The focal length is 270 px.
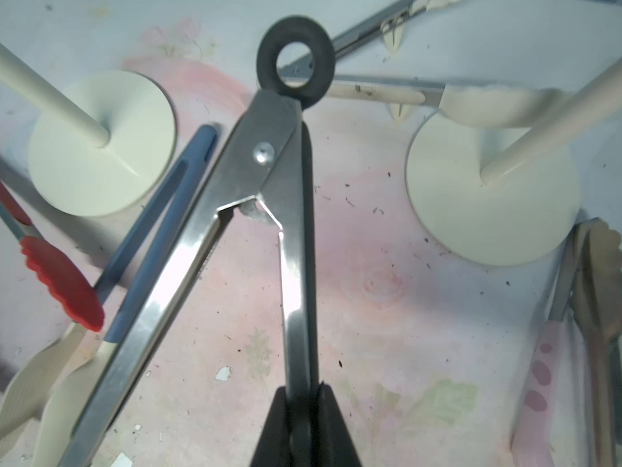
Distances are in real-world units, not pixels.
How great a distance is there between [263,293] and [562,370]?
234mm

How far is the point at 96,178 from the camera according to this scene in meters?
0.237

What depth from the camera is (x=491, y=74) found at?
0.887 feet

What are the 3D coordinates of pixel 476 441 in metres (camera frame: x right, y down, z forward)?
(0.120, 0.141, 0.200)

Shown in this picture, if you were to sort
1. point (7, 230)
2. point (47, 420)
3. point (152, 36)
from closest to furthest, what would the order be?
point (47, 420) < point (7, 230) < point (152, 36)

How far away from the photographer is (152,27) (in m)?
0.283

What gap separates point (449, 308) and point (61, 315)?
0.319 meters

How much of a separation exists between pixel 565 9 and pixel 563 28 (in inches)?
0.89

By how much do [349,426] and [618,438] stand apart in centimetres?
17.6

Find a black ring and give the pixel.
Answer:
[323,58]

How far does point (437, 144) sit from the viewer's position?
0.248m

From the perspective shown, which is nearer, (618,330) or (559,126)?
(559,126)

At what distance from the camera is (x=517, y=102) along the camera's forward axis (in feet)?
0.661

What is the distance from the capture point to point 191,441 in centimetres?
19.6

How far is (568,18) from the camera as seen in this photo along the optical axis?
0.936 ft

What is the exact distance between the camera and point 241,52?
275 mm

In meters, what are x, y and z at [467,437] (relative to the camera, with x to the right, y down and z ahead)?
(0.114, 0.139, 0.200)

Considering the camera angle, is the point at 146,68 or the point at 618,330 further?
the point at 146,68
